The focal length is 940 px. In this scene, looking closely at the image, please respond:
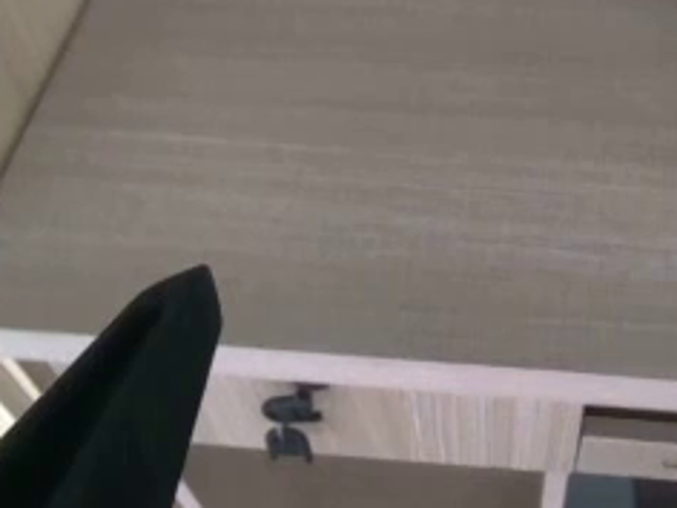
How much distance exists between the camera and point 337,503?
0.998m

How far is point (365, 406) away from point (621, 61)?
24.4cm

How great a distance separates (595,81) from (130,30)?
271 mm

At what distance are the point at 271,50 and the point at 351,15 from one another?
0.053m

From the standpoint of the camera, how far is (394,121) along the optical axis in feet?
1.728

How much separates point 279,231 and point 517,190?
122 mm

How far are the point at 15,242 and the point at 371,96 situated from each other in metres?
0.198

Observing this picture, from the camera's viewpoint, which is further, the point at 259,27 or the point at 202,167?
the point at 259,27

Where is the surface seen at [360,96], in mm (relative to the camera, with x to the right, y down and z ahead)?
(12, -86, 542)

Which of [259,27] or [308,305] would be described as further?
[259,27]

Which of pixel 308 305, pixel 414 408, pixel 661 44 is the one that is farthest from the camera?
pixel 661 44

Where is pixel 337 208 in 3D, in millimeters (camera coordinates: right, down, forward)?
(-1, -22, 493)

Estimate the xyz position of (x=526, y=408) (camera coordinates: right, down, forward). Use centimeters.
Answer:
(9.6, 8.0, 48.1)

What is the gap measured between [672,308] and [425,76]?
20.0 cm

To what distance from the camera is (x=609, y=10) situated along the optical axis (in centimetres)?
56.7

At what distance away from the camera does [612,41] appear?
0.551 m

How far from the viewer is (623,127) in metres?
0.508

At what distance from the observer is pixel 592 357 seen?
421 millimetres

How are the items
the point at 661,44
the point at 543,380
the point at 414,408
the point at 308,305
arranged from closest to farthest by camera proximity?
the point at 543,380
the point at 308,305
the point at 414,408
the point at 661,44

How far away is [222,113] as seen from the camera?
0.542 meters

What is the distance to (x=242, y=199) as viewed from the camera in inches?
19.81

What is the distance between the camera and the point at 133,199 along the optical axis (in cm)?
51.1

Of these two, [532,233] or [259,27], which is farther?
[259,27]
